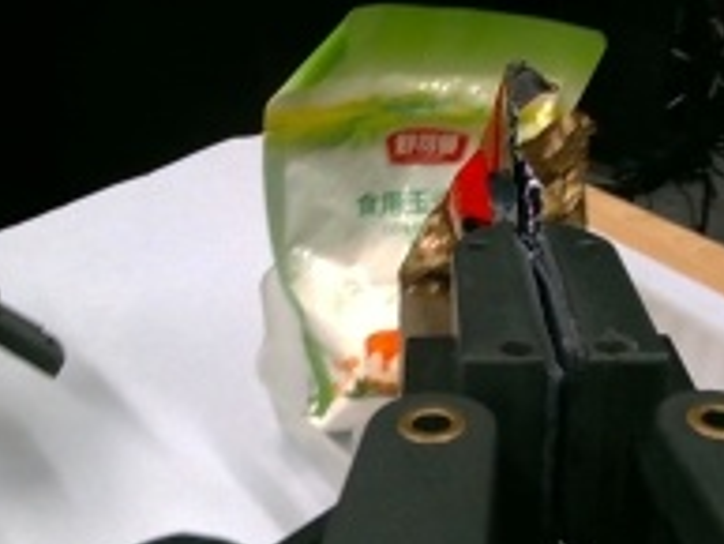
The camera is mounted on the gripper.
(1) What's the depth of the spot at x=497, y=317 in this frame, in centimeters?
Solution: 8.4 cm
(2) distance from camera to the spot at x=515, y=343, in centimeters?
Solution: 7.9 cm
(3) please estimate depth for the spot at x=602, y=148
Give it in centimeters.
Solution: 181.4 cm
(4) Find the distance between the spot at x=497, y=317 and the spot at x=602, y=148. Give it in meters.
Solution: 1.835 m
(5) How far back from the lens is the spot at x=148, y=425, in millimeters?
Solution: 447 mm
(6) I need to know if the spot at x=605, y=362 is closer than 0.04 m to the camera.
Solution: No
